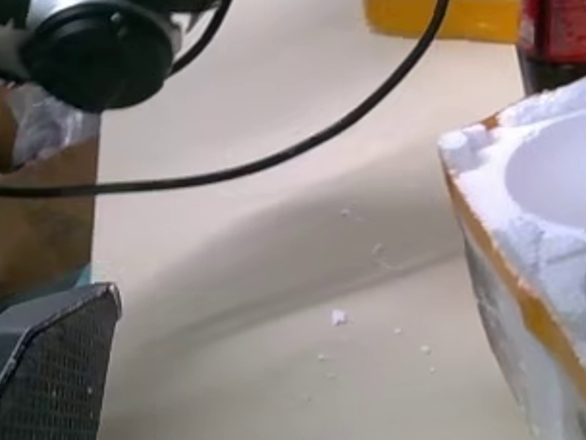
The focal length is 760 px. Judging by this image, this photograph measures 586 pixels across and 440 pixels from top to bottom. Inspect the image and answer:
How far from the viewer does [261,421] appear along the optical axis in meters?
0.33

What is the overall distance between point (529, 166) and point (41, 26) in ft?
0.71

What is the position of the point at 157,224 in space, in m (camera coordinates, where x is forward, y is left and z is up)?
(0.465, 0.083, -0.003)

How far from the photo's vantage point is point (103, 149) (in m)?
0.56

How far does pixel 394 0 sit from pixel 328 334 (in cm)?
28.4

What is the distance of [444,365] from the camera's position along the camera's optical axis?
0.33m

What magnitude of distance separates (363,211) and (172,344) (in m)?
0.13

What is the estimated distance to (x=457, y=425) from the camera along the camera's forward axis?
0.989 ft

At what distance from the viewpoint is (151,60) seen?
35.8cm

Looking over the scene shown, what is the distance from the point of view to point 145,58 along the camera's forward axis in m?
0.36

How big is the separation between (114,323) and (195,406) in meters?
0.26

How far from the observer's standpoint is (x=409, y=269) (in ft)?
1.25

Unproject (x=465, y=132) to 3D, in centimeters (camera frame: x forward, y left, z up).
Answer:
(27.5, -6.1, 3.1)

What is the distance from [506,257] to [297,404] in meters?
0.14

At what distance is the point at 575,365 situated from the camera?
0.636 ft

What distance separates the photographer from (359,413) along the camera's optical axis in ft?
1.05

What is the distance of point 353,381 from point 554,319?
146mm

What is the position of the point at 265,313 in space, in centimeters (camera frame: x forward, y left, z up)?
(38.0, 1.4, -4.7)
